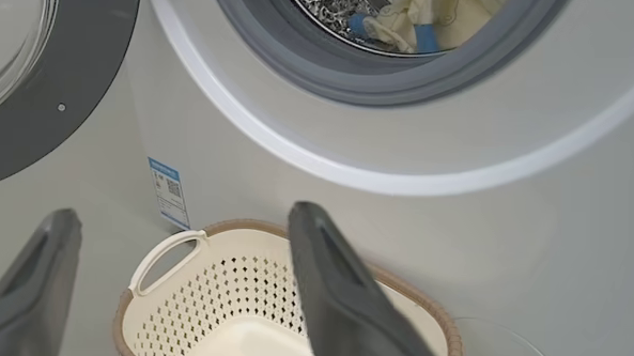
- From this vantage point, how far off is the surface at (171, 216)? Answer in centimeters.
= 75.5
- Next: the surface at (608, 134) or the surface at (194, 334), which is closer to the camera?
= surface at (608, 134)
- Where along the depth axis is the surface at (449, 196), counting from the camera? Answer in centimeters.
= 45.1
